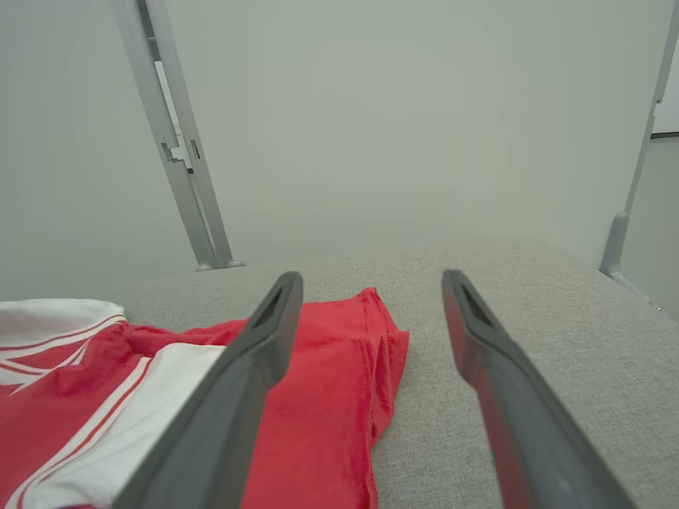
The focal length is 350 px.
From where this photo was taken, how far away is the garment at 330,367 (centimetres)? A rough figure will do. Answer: It's roughly 25 centimetres from the lens.
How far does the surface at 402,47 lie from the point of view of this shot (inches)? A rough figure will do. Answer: The surface at 402,47 sits about 25 inches away.
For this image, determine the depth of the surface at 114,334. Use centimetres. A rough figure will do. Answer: 29 centimetres from the camera.
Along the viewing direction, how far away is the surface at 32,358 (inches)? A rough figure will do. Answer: Somewhere near 13 inches.
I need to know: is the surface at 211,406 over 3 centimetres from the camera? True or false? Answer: True
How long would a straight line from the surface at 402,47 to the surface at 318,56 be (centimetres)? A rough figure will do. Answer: Approximately 16 centimetres.
